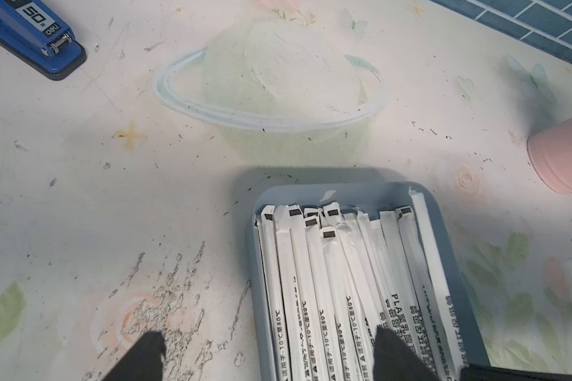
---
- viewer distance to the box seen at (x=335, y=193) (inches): 10.6
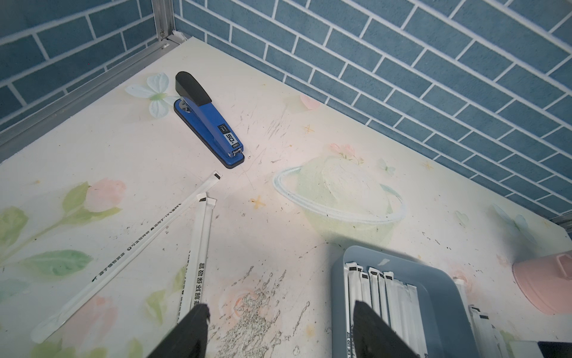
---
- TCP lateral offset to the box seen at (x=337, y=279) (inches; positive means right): +3.0
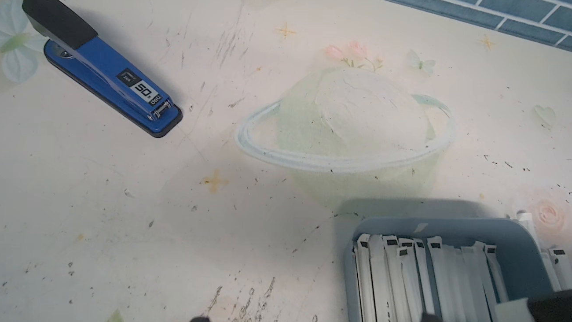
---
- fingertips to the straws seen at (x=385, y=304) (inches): 7.3
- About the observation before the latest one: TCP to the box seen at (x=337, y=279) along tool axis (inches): 4.8
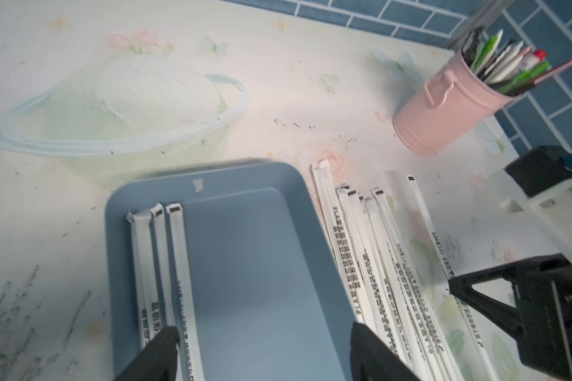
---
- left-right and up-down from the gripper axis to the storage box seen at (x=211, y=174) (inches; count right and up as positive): [-2.0, +0.1]
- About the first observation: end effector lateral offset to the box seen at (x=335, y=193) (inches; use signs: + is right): +2.4
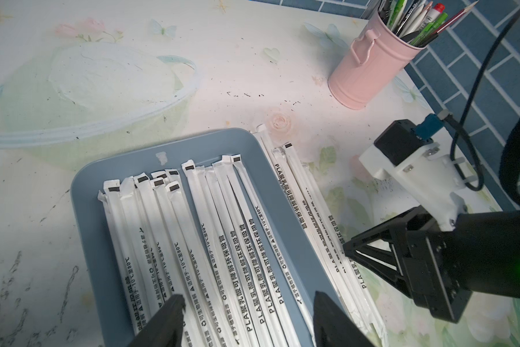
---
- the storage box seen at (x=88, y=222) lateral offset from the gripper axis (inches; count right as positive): -5.3
